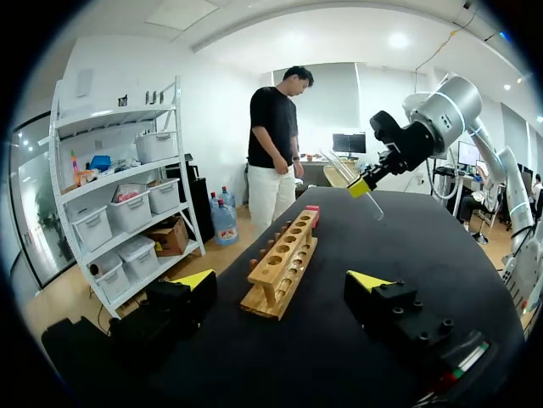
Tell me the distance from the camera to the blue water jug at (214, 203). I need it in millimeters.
1927 mm
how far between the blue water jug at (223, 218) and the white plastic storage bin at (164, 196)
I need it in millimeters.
687 mm
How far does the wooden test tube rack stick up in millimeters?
85 mm
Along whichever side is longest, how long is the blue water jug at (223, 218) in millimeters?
492 mm
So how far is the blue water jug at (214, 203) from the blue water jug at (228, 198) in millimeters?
377 mm
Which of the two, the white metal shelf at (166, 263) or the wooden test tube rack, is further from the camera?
the white metal shelf
